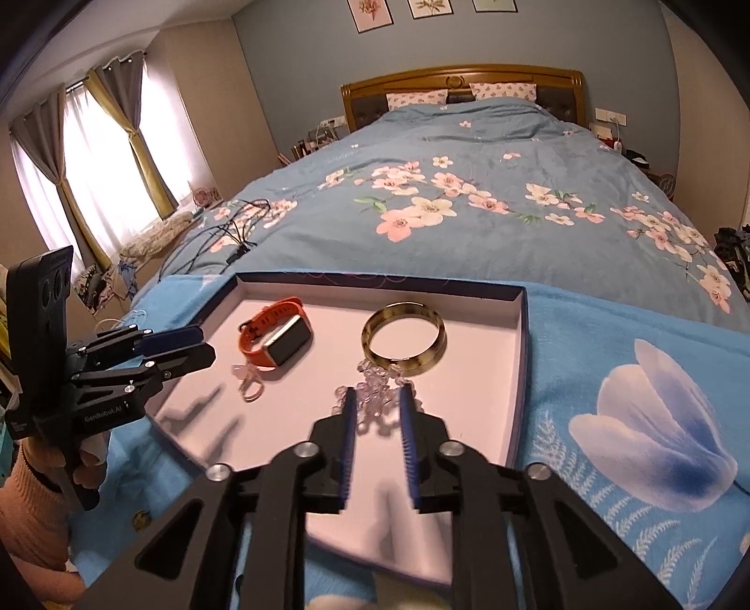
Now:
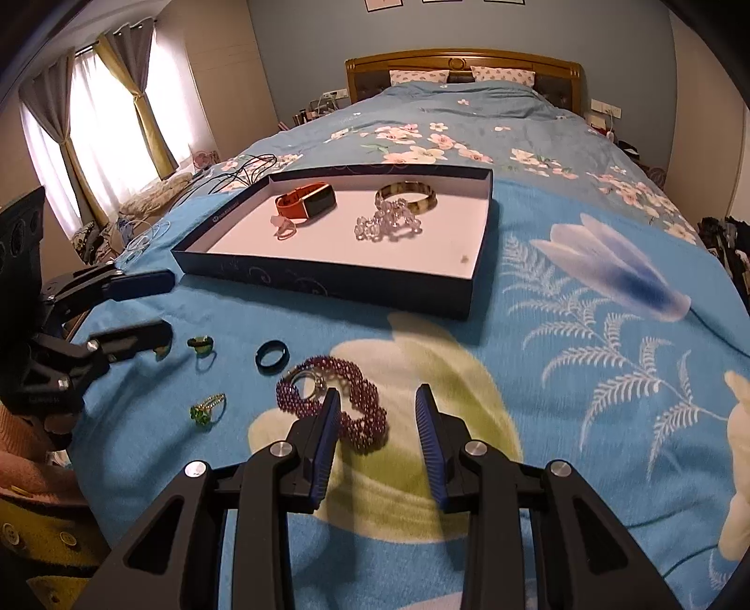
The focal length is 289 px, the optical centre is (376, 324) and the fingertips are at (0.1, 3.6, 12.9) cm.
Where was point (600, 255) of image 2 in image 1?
[655, 427]
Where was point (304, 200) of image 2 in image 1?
[268, 346]
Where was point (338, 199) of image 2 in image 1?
[315, 331]
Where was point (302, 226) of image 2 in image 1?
[270, 379]
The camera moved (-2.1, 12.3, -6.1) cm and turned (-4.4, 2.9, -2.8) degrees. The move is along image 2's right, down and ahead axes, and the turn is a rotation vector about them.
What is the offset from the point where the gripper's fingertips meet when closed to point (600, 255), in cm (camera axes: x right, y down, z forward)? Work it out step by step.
Match in image 1: (655, 427)
Lens distortion: too large to triangulate
Depth ≈ 18.5 cm
Right of the camera ≈ 19.1 cm
Down from the camera ≈ -5.9 cm
From the fingertips = (right, down, depth) − fingertips = (19.1, -5.9, 18.5) − (0.1, 3.6, 12.9) = (19.0, -9.5, 5.6) cm
Between the fingers? no
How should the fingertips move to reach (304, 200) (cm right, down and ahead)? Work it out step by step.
Match in image 1: (268, 346)
Lens distortion: too large to triangulate
Depth ≈ 26.6 cm
Right of the camera ≈ -7.2 cm
Down from the camera ≈ -12.6 cm
From the fingertips = (right, down, depth) − fingertips = (-7.2, -12.6, 26.6) − (0.1, 3.6, 12.9) = (-7.3, -16.2, 13.7) cm
Between the fingers? no
